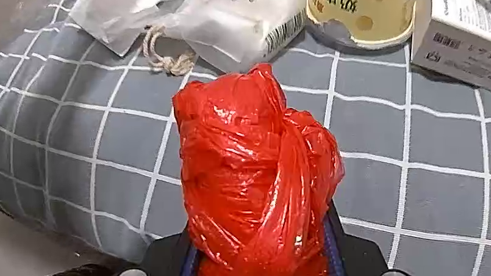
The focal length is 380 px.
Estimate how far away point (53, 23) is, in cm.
32.6
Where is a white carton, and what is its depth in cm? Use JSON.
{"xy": [463, 37], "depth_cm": 19.6}
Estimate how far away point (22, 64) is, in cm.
29.5
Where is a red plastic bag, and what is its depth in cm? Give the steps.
Pixel: (263, 170)
Edges: (188, 221), (327, 206)
Span in the image = sqrt((327 - 188)^2 + (221 - 206)^2) = 140 px
Actual span ≈ 3.8 cm
Distance from the camera = focal length * actual span / span in the image = 380 * 3.8 / 140 = 10.3 cm
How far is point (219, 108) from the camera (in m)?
0.103
